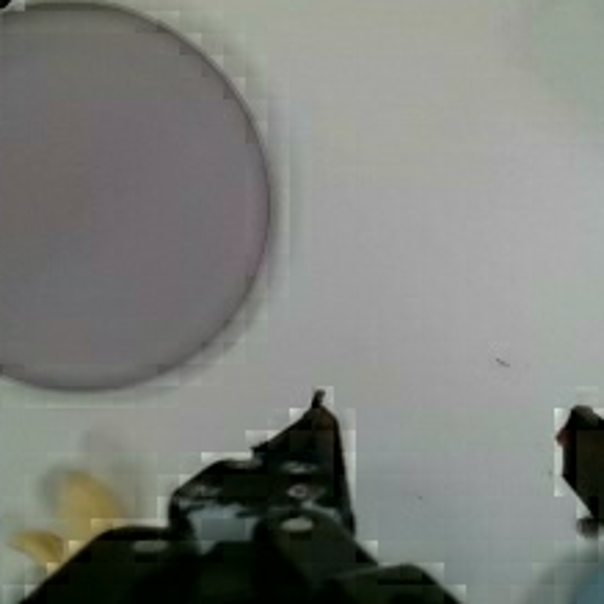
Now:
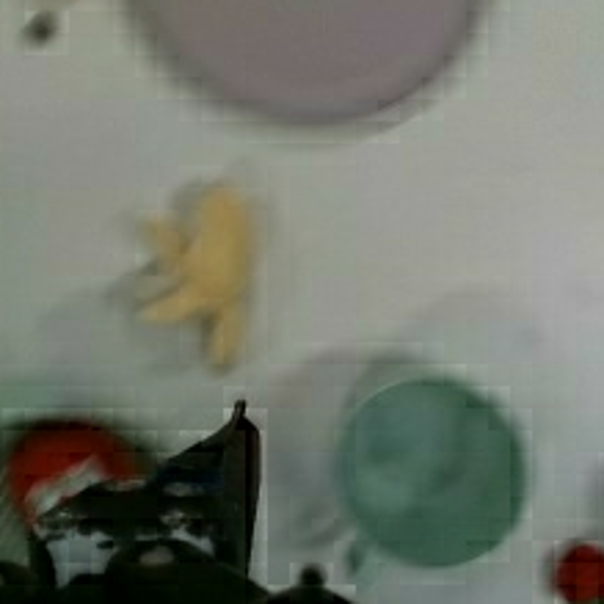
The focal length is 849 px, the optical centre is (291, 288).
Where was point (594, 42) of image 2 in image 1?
out of view
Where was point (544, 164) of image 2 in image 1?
out of view
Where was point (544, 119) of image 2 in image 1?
out of view
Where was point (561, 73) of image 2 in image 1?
out of view
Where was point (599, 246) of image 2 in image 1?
out of view
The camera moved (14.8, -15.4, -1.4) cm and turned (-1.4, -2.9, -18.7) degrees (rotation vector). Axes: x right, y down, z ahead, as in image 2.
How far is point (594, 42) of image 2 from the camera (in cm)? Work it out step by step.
Match in image 1: out of view, so can't triangulate
Estimated depth ≈ 56.3 cm
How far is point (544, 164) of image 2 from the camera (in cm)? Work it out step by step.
Match in image 1: out of view, so can't triangulate
Estimated depth ≈ 56.1 cm
